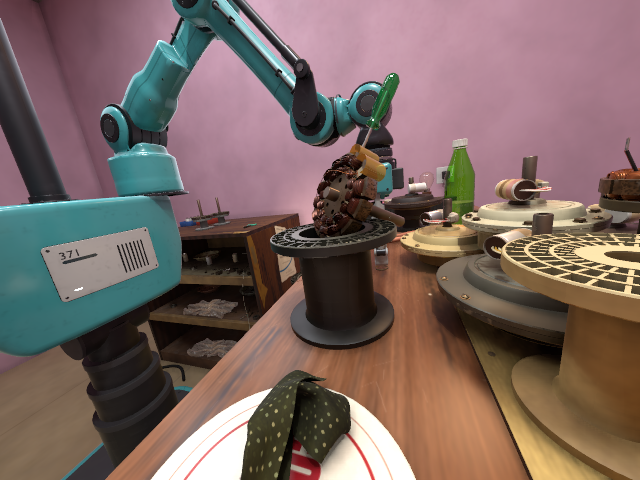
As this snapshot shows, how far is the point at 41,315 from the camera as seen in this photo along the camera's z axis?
0.380 meters

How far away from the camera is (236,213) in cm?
167.7

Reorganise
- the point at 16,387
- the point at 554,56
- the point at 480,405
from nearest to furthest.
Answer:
the point at 480,405 → the point at 554,56 → the point at 16,387

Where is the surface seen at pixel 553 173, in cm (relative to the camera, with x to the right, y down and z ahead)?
(109.2, -31.1, 105.5)

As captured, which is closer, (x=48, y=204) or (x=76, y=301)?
(x=48, y=204)

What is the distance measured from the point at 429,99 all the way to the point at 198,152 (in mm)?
1525

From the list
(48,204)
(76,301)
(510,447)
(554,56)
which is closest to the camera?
(510,447)

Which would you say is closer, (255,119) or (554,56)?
(554,56)

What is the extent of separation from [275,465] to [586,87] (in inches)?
63.35

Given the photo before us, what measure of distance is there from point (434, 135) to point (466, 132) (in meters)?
0.143

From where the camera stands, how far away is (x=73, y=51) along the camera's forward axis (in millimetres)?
1766

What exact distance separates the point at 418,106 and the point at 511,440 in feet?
4.421

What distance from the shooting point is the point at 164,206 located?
601 millimetres

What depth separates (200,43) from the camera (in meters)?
0.475

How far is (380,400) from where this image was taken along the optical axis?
18.4 cm

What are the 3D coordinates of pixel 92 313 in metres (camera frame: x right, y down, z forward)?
(-0.441, 0.142, 0.437)

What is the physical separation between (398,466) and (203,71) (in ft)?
6.524

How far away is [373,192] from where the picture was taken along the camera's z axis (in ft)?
0.774

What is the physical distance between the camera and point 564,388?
15.1 centimetres

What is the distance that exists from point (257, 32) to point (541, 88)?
4.831 ft

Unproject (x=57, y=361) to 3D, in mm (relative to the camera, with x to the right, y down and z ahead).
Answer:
(-1837, 850, 1578)

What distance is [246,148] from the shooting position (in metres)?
1.515

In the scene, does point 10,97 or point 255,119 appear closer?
point 10,97
